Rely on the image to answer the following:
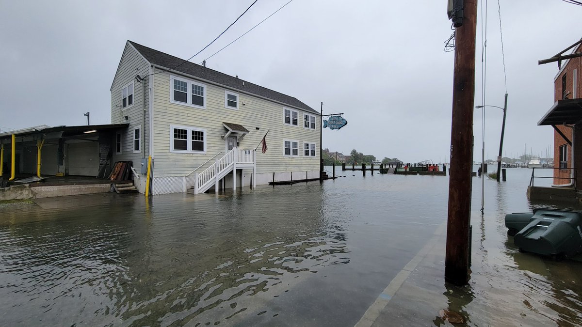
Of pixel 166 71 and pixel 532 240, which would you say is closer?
pixel 532 240

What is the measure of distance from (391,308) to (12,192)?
15138mm

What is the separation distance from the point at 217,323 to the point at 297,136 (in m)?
22.2

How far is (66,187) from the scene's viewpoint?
41.6 feet

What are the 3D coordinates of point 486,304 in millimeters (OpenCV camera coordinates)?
(2380, 1722, 3160)

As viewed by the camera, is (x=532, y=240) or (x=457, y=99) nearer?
(x=457, y=99)

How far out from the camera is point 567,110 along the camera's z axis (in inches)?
380

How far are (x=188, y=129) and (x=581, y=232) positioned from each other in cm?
1613

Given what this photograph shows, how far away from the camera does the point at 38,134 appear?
13.9m

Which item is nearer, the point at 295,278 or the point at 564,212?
the point at 295,278

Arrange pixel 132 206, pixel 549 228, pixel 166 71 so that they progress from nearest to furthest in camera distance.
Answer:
pixel 549 228, pixel 132 206, pixel 166 71

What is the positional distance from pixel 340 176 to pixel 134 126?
27.0 m

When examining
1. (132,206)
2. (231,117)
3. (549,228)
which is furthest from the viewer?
(231,117)

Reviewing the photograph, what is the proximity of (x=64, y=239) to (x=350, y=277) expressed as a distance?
20.7 ft

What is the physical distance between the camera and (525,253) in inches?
197

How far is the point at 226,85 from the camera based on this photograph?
1764 cm

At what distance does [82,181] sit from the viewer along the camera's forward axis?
13.7 metres

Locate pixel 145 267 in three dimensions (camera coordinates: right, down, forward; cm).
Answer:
(-240, 172, 429)

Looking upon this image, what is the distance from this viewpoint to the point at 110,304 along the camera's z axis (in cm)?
318

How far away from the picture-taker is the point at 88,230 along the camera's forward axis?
662 cm

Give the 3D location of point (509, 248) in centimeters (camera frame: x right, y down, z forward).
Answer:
(448, 175, 534)

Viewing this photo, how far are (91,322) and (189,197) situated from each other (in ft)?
34.7

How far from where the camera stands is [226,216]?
843cm
